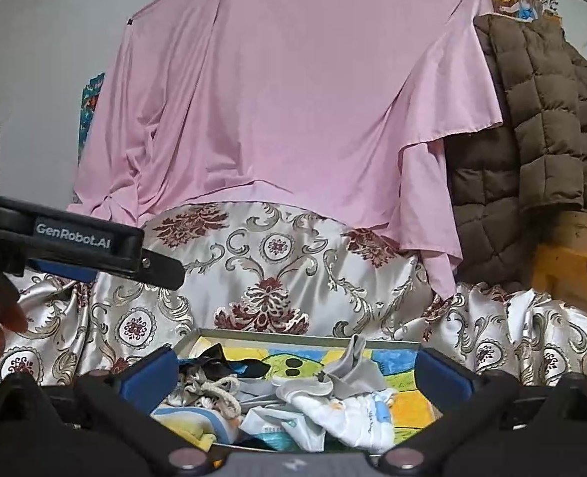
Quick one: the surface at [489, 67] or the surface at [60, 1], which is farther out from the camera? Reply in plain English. The surface at [60, 1] is the farther one.
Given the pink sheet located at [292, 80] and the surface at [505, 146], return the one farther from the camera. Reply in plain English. My answer is the pink sheet located at [292, 80].
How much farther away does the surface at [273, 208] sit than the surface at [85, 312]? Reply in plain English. 270 mm farther.
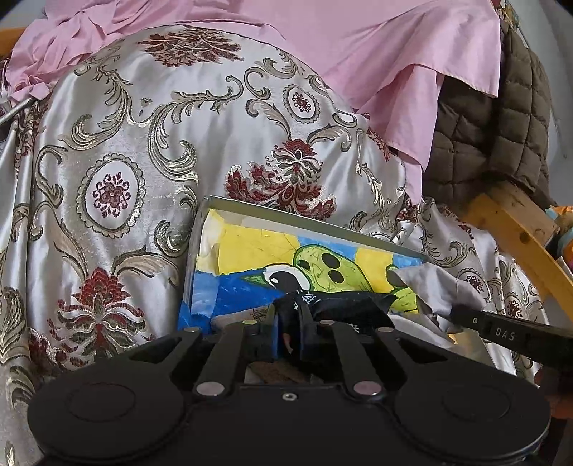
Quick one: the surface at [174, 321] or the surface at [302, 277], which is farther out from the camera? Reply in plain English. The surface at [302, 277] is the farther one.
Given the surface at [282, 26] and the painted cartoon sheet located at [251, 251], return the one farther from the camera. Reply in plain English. My answer is the surface at [282, 26].
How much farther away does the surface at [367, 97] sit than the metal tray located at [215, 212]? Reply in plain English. 378 mm farther.
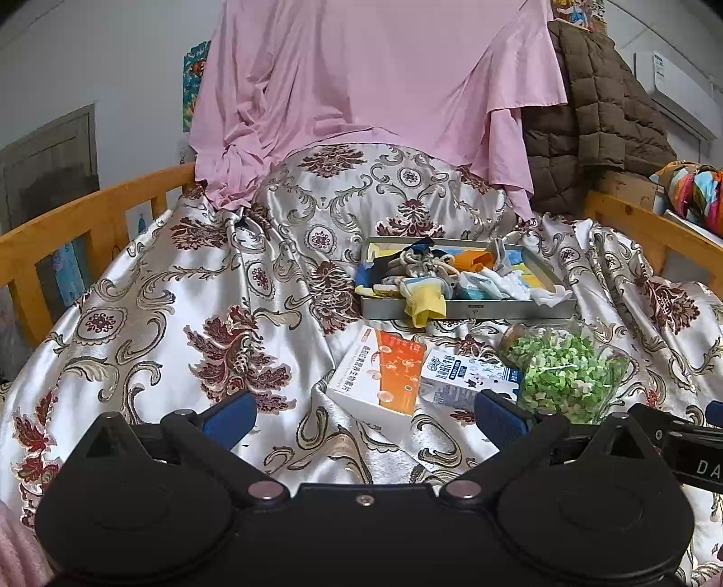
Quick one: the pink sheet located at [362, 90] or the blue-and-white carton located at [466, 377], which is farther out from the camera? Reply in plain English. The pink sheet is the farther one.
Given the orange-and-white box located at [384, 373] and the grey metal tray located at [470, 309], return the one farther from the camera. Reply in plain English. My answer is the grey metal tray.
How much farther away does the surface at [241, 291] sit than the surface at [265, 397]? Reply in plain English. 56 mm farther.
